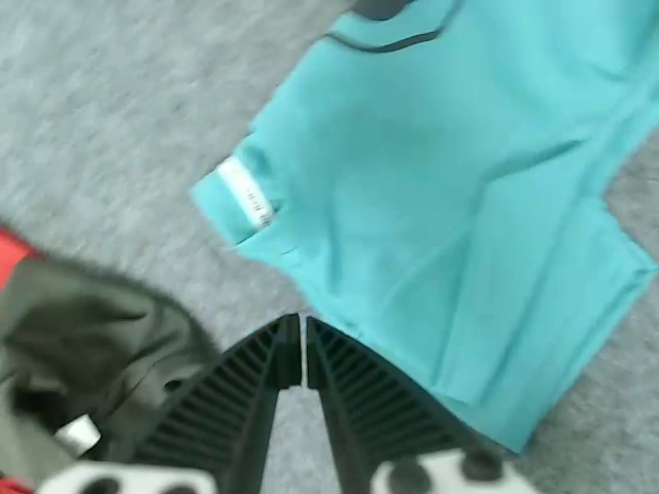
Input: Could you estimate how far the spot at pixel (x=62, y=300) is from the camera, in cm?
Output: 26.7 cm
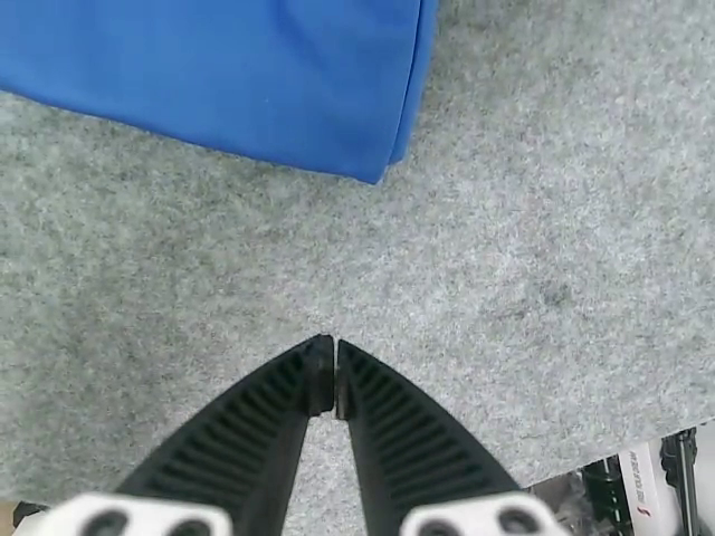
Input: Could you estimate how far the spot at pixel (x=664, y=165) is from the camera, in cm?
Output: 23.2 cm
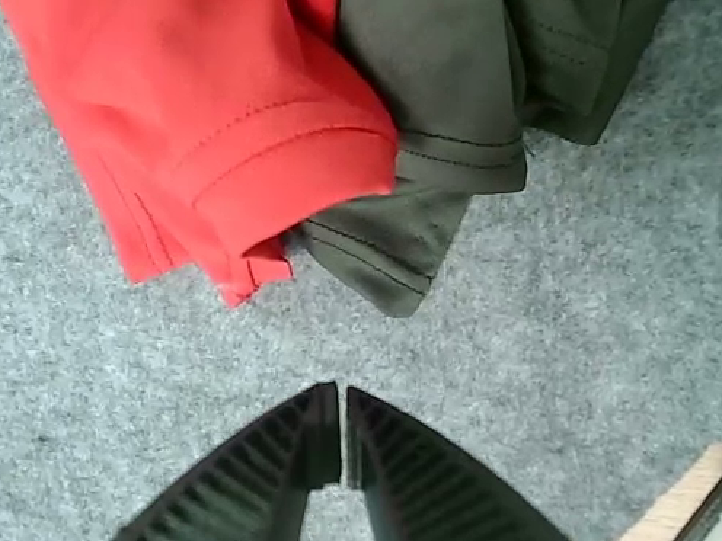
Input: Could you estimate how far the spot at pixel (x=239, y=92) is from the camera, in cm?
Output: 15.1 cm
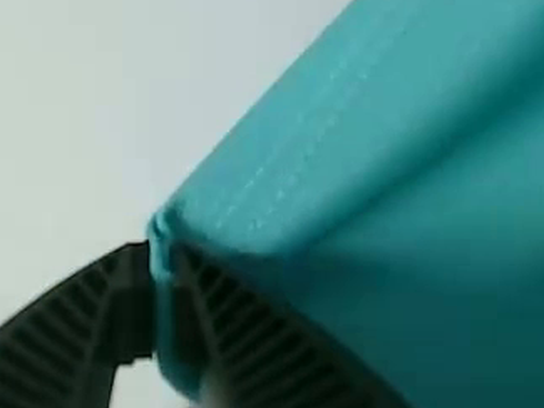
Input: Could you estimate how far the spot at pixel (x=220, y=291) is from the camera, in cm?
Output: 11.7 cm
